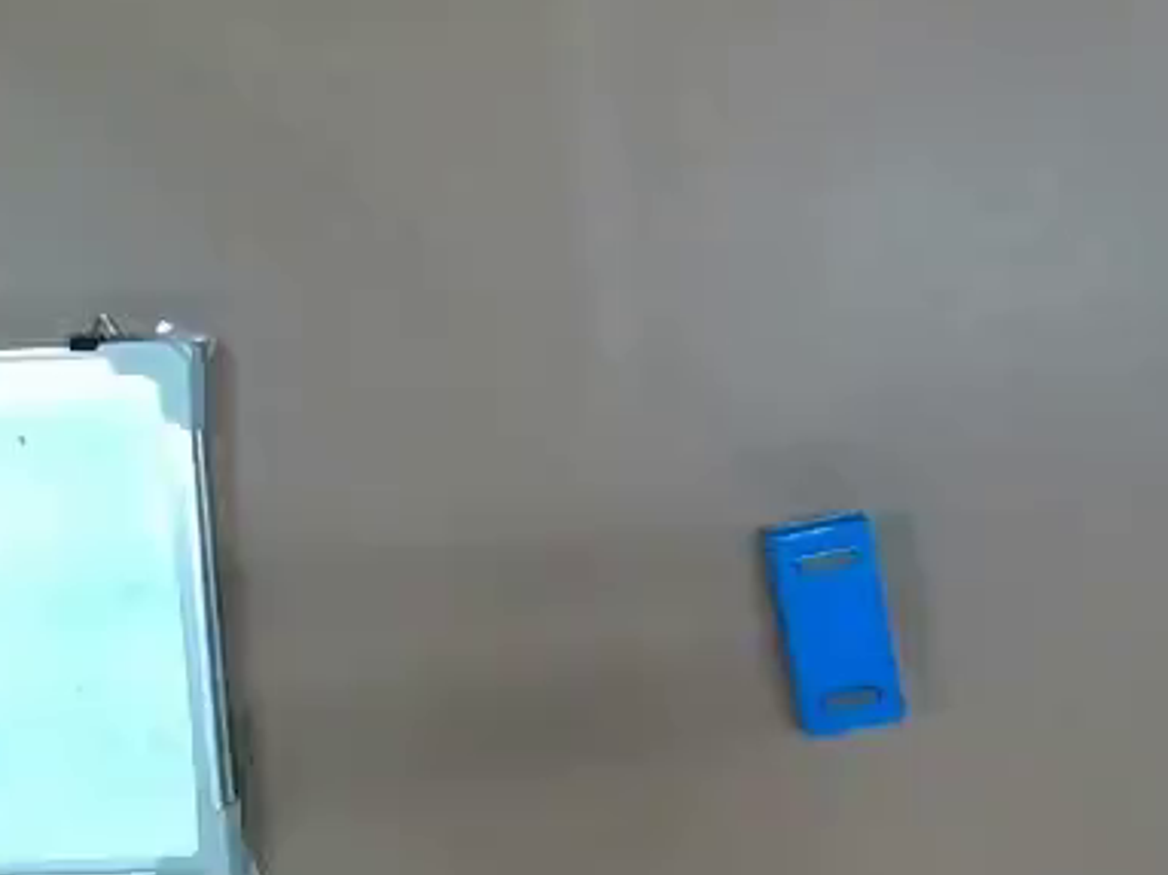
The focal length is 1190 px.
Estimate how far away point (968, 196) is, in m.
0.61
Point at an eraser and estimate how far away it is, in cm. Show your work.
Position in the image: (834, 629)
Edges: (816, 520), (853, 730)
Apparent size = sqrt((853 - 816)^2 + (730 - 520)^2) = 213 px
Real size ≈ 11.0 cm
Depth = focal length * real size / apparent size = 1190 * 11.0 / 213 = 61.5 cm
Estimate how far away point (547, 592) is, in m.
0.63
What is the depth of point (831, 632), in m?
0.60
